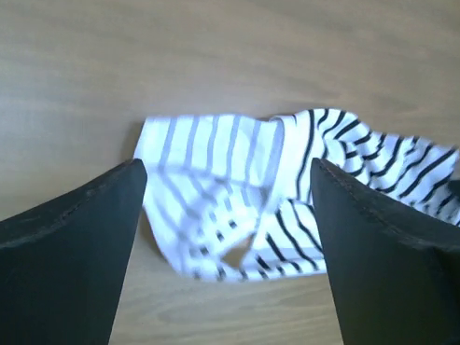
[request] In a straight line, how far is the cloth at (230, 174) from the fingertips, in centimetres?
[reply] about 15.5 centimetres
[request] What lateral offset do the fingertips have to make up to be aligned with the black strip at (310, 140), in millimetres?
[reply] right: 69 millimetres
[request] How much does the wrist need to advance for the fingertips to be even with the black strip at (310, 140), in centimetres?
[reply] about 12.0 centimetres
